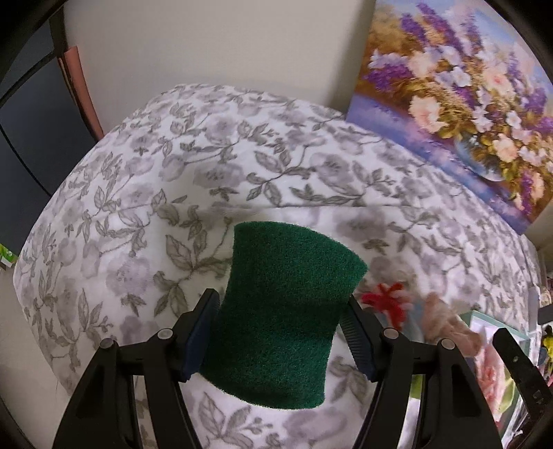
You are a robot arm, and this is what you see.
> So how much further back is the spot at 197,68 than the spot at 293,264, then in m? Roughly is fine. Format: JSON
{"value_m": 0.32}
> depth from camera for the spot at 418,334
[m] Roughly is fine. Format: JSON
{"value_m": 0.14}
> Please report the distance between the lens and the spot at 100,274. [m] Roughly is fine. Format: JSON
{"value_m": 0.21}
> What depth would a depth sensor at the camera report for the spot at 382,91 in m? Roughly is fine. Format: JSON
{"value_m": 0.29}
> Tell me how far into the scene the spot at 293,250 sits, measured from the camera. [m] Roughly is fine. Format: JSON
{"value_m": 0.10}
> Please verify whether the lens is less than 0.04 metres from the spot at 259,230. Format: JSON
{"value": false}
